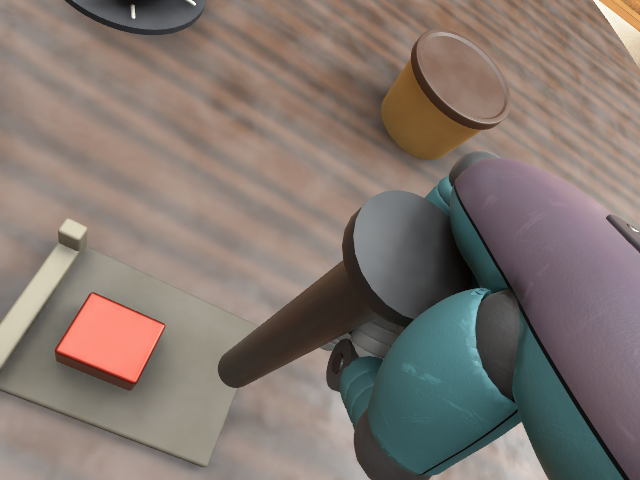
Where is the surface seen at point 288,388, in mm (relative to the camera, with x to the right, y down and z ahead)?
(-21, 99, 318)

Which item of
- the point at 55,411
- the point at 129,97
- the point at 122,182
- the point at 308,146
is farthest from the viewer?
the point at 308,146

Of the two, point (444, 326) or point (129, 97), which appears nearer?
point (444, 326)

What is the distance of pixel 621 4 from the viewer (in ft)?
9.76

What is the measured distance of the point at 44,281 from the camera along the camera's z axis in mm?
265

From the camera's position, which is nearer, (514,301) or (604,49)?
(514,301)

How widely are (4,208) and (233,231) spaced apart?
0.462 ft

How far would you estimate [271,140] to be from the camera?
1.302 feet

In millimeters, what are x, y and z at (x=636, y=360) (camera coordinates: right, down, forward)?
(47, 18, 70)

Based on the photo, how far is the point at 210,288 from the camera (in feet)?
1.06

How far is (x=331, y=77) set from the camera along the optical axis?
45.9 centimetres

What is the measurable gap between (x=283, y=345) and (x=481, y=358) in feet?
0.32

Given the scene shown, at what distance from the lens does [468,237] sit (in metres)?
0.12

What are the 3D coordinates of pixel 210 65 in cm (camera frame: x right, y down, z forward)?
(-9.2, -14.6, 40.1)

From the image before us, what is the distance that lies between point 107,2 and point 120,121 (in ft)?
0.35

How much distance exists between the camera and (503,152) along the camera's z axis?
20.86 inches

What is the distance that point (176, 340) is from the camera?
0.29 m

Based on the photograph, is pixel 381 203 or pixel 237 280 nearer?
pixel 381 203

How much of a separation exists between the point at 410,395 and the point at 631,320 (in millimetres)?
45

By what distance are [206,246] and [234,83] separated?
0.506ft

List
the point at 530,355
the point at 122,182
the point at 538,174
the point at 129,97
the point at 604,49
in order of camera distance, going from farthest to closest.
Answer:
the point at 604,49 > the point at 129,97 > the point at 122,182 > the point at 538,174 > the point at 530,355

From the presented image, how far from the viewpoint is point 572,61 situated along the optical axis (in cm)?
69.3

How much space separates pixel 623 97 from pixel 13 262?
2.636 ft
